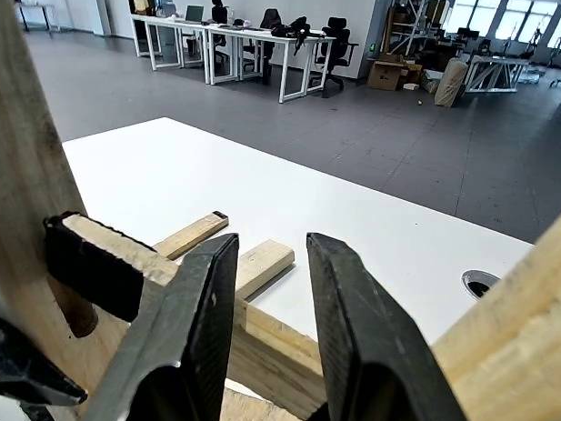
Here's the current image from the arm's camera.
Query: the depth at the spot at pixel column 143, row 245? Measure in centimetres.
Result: 9.7
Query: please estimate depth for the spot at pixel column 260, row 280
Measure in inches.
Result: 9.4
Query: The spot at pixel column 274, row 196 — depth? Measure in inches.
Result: 14.7
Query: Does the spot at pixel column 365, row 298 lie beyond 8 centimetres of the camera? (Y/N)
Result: N
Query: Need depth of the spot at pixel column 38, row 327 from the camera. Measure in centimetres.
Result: 9.2
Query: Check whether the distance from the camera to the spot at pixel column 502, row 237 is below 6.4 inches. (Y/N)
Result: N
